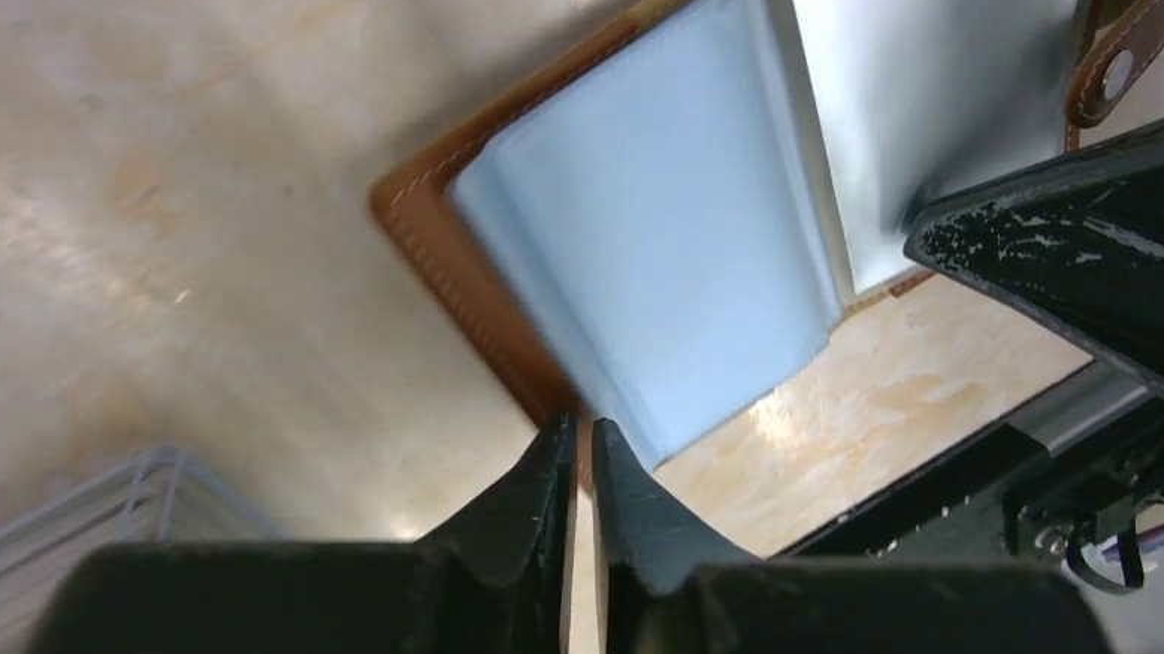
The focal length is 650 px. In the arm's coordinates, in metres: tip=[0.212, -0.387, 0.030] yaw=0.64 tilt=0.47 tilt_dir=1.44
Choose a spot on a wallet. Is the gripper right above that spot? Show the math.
Wallet: at (646, 226)
Where the gripper would land: (565, 410)
Gap right in the image ≈ 0.017 m
Gap up in the image ≈ 0.046 m
Image right, in the arm's axes = (cos(yaw), sin(yaw)) = (cos(0.64), sin(0.64)) = (0.802, 0.597)
Image up, in the arm's axes = (-sin(yaw), cos(yaw)) = (-0.597, 0.802)
Move = gap right × image right + gap up × image up = 0.017 × (0.802, 0.597) + 0.046 × (-0.597, 0.802) = (-0.014, 0.047) m
Target = tip + move = (0.212, -0.387) + (-0.014, 0.047) = (0.198, -0.340) m
Distance to move = √((-0.014)² + 0.047²) = 0.049 m
Lined up (within 0.02 m)? 0.049 ≥ 0.02, so no
